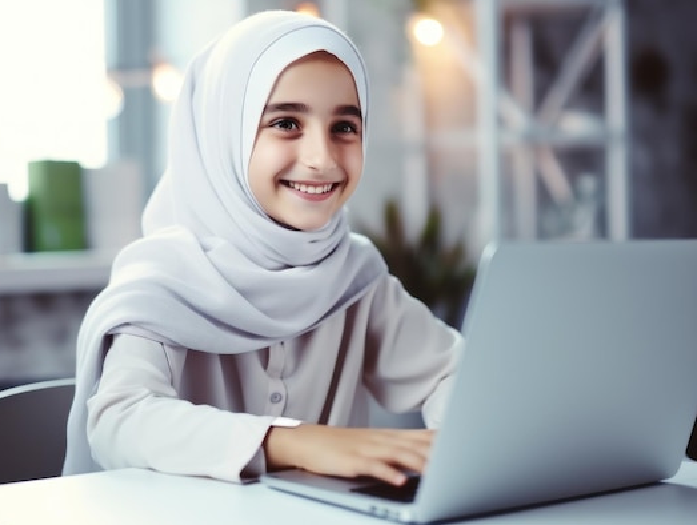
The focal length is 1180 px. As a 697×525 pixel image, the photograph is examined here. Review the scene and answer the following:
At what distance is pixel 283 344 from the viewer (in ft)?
4.47

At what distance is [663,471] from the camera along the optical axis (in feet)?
3.31

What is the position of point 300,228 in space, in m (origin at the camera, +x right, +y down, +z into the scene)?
(-0.06, -0.04, 1.36)

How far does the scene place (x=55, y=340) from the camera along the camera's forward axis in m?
2.81

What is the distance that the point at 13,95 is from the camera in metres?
2.94

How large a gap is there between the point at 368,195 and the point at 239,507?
2.72m

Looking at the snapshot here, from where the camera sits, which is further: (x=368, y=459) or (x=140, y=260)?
(x=140, y=260)

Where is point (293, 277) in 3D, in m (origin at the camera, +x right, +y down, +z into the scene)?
(-0.06, 0.02, 1.32)

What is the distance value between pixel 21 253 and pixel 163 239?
1454mm

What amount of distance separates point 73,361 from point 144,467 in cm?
182

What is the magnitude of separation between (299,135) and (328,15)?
217 centimetres

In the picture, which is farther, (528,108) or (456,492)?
(528,108)

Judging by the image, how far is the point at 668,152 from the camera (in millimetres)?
4716

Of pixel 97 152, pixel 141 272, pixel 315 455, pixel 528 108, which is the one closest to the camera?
pixel 315 455

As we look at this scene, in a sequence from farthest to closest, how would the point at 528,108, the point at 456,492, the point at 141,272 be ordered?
1. the point at 528,108
2. the point at 141,272
3. the point at 456,492

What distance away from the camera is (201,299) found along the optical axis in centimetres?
127

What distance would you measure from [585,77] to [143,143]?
5.98 feet

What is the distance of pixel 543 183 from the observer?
4207 mm

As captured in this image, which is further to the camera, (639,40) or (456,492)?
(639,40)

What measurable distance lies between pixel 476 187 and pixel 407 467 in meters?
2.96

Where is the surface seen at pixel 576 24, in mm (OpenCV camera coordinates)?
(825, -862, 4292)

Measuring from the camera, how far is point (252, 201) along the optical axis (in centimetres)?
136

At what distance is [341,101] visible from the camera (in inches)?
52.2
